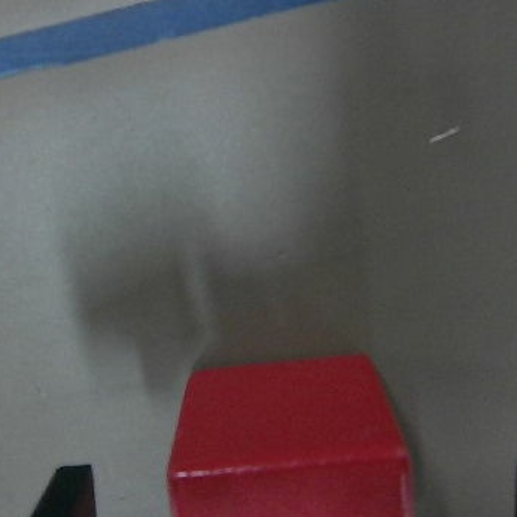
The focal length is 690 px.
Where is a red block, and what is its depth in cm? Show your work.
Pixel: (291, 471)
Edge pixels: (168, 475), (410, 469)
Apparent size = √((410 − 168)² + (475 − 469)²) = 242 px
Physical size ≈ 4.9 cm
Distance from the camera = focal length × physical size / apparent size = 690 × 4.9 / 242 = 14.0 cm
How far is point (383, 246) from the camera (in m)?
0.179
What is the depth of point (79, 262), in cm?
18.1
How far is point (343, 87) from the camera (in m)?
0.170
